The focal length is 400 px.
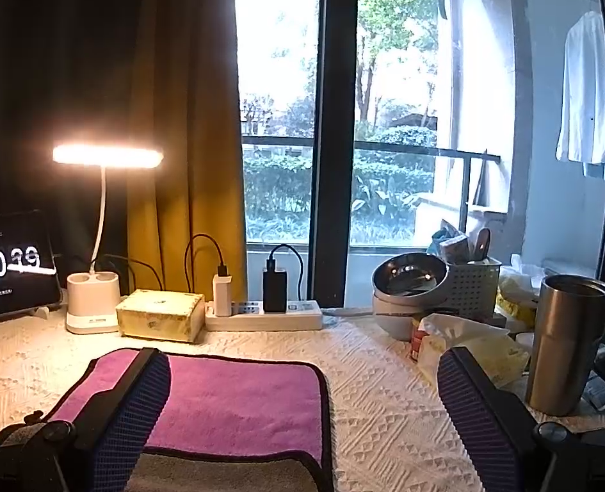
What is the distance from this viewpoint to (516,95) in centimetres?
197.4

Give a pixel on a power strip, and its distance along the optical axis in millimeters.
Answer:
[264, 316], 622 millimeters

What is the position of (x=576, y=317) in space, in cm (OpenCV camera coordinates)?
(28.5, 7.5, 33.4)

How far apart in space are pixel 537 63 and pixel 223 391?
2378mm

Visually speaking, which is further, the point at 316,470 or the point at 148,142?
the point at 148,142

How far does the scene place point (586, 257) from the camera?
1960 millimetres

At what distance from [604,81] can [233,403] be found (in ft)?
6.38

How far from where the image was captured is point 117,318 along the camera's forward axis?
54.7cm

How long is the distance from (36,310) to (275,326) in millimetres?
425

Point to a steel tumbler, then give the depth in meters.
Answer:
(569, 342), 0.341 meters

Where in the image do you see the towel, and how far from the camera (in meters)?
(239, 411), 0.395 meters

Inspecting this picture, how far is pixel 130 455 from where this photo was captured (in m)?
0.08

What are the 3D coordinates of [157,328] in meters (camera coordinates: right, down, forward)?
(-0.216, 0.123, 0.550)

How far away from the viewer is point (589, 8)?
140.7cm

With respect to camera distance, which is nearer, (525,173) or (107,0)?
(107,0)

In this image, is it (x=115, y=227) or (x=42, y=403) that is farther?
(x=115, y=227)

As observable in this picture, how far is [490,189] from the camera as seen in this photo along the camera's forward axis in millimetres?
2237

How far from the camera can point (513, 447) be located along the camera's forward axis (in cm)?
6.8

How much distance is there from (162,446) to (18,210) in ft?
1.90

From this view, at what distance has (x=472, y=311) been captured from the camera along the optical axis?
602mm
